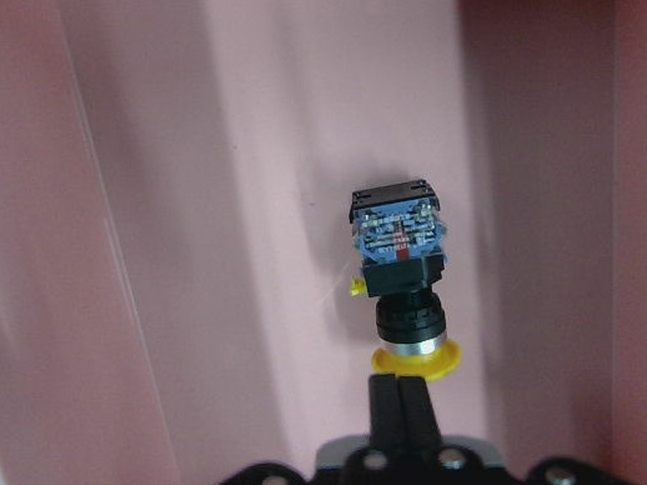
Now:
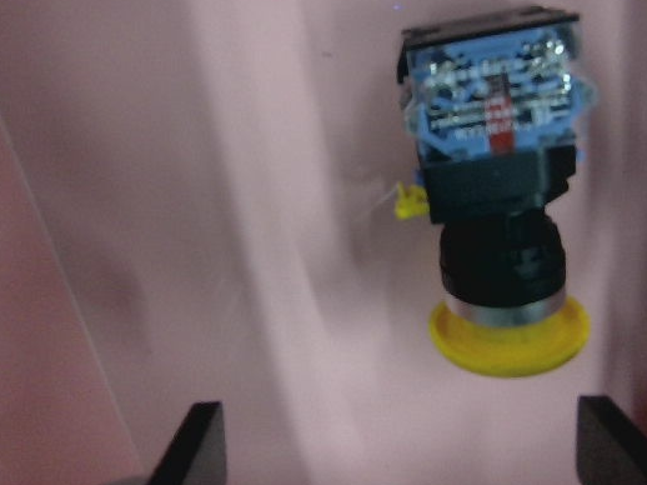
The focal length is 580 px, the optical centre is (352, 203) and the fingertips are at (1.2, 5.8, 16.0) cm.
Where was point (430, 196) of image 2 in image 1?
[367, 282]
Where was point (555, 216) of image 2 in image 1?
[437, 291]
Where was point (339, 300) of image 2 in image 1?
[316, 341]
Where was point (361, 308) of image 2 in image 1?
[331, 345]
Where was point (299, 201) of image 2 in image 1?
[293, 284]
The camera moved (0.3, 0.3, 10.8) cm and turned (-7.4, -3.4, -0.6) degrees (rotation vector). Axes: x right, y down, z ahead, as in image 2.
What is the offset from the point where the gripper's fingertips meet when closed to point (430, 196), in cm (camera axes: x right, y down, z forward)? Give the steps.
Same point in image 1: (367, 282)
Lens distortion: small
Without the rotation = (367, 282) rotated by (7.4, 3.4, 0.6) degrees = (401, 207)
Parallax in x = 401 - 430 = -29 px
Pixels from centre = 401 - 352 = 49 px
Depth = (focal length * move right - pixels from centre * move ahead) / parallax = (580 * 0.3 - 49 * 10.8) / (-29) = (174 - 529.2) / (-29) = -355.2 / (-29) = 12.2 cm
Right of the camera = (x - centre x) * depth / focal length = (430 - 352) * 12.2 / 580 = 1.6 cm
Down from the camera = (y - centre y) * depth / focal length = (196 - 203) * 12.2 / 580 = -0.1 cm
From the fingertips = (right, down, depth) - fingertips = (1.6, -0.1, 12.2) - (1.2, 5.8, 16.0) = (0.4, -5.9, -3.8) cm
Is that point where the fingertips would close? no
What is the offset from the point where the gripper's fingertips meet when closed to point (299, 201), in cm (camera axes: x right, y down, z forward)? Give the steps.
Same point in image 1: (293, 284)
Lens distortion: small
Without the rotation = (293, 284) rotated by (7.4, 3.4, 0.6) degrees = (328, 208)
Parallax in x = 328 - 299 = 29 px
Pixels from centre = 328 - 352 = -24 px
Depth = (focal length * move right - pixels from centre * move ahead) / parallax = (580 * 0.3 - (-24) * 10.8) / 29 = (174 - (-259.2)) / 29 = 433.2 / 29 = 14.9 cm
Right of the camera = (x - centre x) * depth / focal length = (299 - 352) * 14.9 / 580 = -1.4 cm
Down from the camera = (y - centre y) * depth / focal length = (201 - 203) * 14.9 / 580 = -0.1 cm
From the fingertips = (right, down, depth) - fingertips = (-1.4, -0.1, 14.9) - (1.2, 5.8, 16.0) = (-2.6, -5.9, -1.1) cm
Is that point where the fingertips would close? no
